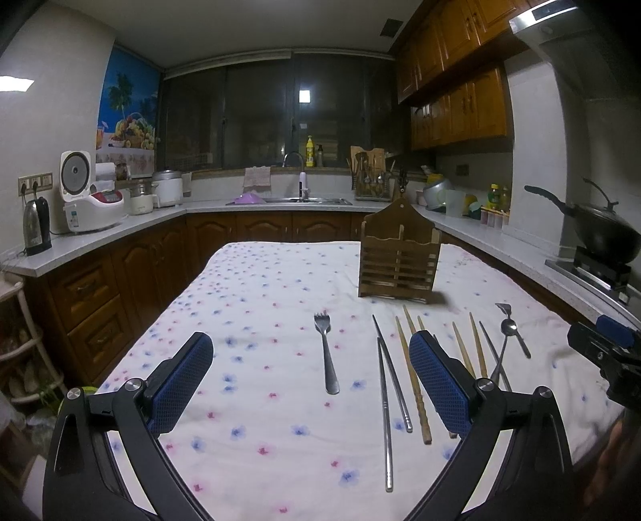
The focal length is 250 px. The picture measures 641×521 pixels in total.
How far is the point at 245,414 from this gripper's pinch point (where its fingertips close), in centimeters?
15.0

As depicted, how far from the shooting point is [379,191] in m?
1.77

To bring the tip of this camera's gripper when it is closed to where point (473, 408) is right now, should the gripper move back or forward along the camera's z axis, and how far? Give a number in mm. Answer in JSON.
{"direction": "back", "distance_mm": 76}

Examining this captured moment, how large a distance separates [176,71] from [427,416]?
2940mm

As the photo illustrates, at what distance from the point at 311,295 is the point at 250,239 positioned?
1.15 metres

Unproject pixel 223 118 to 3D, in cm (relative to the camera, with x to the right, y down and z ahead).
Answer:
(-78.1, -133.5, 190.9)

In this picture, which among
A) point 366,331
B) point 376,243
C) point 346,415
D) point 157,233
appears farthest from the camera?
point 157,233

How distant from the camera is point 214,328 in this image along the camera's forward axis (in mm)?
348

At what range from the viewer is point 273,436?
0.606 ft

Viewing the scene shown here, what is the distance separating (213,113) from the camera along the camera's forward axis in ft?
6.21

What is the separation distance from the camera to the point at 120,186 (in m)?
1.34

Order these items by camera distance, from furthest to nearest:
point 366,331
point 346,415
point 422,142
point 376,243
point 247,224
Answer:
1. point 422,142
2. point 247,224
3. point 376,243
4. point 366,331
5. point 346,415

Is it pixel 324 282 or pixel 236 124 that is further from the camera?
pixel 236 124

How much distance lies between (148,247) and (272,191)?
1.13 metres

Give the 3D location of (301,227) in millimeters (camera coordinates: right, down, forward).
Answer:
(-42, -219, 1490)

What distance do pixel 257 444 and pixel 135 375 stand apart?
0.18m

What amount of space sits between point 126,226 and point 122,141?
1115mm

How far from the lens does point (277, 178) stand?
1.92 metres

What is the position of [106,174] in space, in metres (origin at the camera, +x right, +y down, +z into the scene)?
(-1.390, -0.615, 1.194)

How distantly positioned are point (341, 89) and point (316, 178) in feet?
3.02

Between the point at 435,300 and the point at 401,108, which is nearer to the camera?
the point at 435,300

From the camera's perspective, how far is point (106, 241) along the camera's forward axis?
0.76 metres

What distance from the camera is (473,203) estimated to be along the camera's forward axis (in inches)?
49.81

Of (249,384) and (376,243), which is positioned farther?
(376,243)

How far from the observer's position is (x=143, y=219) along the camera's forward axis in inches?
44.38

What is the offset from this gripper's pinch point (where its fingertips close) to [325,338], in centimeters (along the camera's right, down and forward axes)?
(2.4, 6.9, 20.3)

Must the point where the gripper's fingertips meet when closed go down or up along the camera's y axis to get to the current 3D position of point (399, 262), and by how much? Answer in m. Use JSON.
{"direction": "up", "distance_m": 0.036}
